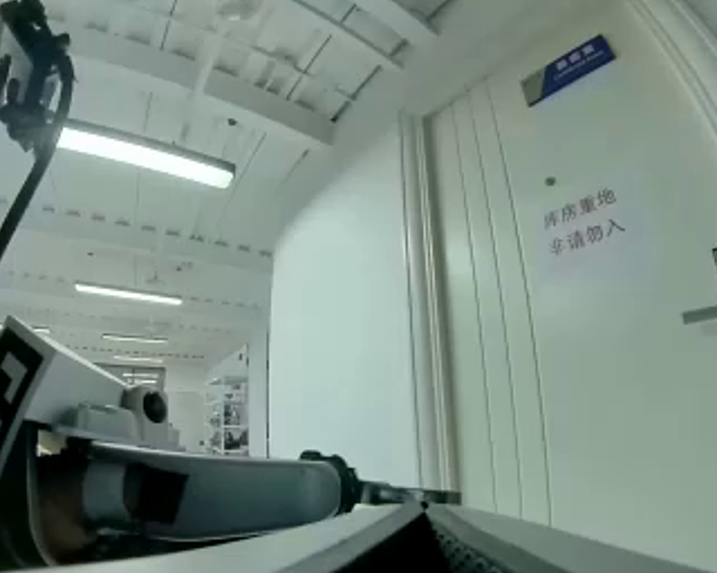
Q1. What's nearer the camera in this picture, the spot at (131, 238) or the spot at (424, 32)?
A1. The spot at (424, 32) is in front.

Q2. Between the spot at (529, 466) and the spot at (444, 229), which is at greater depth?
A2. The spot at (444, 229) is farther.

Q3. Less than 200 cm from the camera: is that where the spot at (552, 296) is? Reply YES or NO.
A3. YES.

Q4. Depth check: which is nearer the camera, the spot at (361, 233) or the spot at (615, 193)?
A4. Pretty sure it's the spot at (615, 193).

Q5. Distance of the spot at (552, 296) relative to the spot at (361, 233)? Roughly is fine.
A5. About 83 cm apart.

